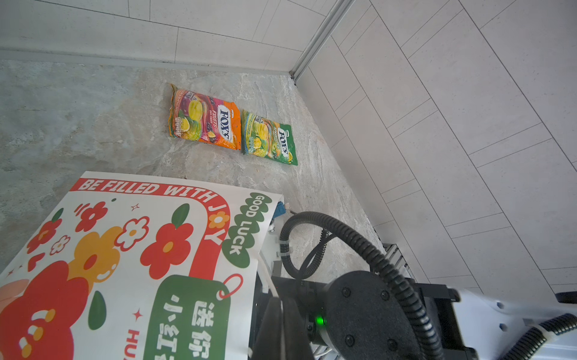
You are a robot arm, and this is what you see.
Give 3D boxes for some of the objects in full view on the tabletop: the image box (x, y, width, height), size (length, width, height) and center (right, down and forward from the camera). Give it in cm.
orange candy bag: [169, 84, 72, 66], [16.2, 11.7, 3.6], [-19.1, -13.1, 48.1] cm
green candy bag: [241, 110, 57, 55], [16.6, 11.7, 2.8], [-5.3, -10.9, 58.1] cm

